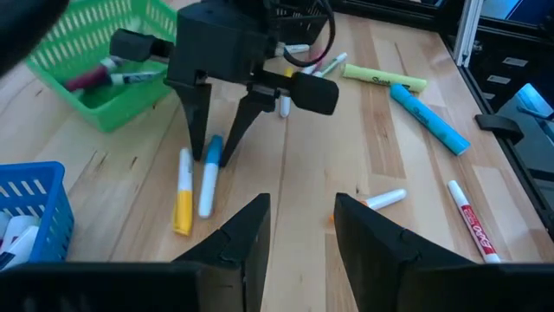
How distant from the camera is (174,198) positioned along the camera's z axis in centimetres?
24.3

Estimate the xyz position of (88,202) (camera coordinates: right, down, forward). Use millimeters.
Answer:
(-157, 36, 229)

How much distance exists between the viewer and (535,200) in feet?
1.00

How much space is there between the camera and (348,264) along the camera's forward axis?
0.298ft

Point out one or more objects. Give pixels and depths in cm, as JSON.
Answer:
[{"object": "green basket", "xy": [112, 64], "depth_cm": 30.2}]

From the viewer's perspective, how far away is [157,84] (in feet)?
0.95

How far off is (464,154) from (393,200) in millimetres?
136

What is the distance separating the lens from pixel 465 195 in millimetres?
294

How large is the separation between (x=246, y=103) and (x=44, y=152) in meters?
0.19

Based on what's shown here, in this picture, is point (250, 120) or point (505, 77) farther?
point (505, 77)

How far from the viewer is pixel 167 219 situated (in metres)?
0.23

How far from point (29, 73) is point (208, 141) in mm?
219

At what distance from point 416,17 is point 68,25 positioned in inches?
21.49

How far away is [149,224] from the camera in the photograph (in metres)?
0.23

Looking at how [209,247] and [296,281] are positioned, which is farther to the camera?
[296,281]

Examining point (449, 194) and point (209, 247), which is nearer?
point (209, 247)

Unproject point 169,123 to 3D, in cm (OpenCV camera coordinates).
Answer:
(-11.5, -3.7, 29.4)

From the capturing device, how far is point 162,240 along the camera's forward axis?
0.720 ft
